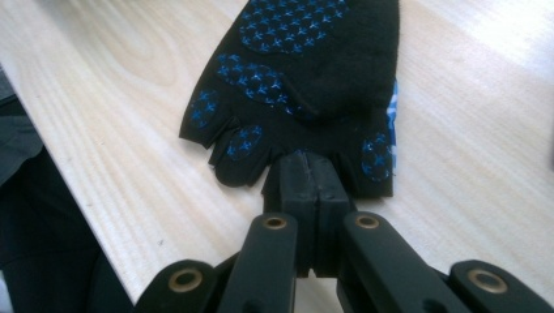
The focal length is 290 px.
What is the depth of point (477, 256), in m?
0.10
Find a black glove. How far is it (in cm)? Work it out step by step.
Position in the image: (293, 94)
Opposite edges: (195, 90), (390, 98)
Apparent span = √((390 − 195)² + (98 − 90)²) = 195 px
True span ≈ 8.4 cm
Depth = focal length × true span / apparent span = 290 × 8.4 / 195 = 12.5 cm
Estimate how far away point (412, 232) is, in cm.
10.4
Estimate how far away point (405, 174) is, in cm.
11.3
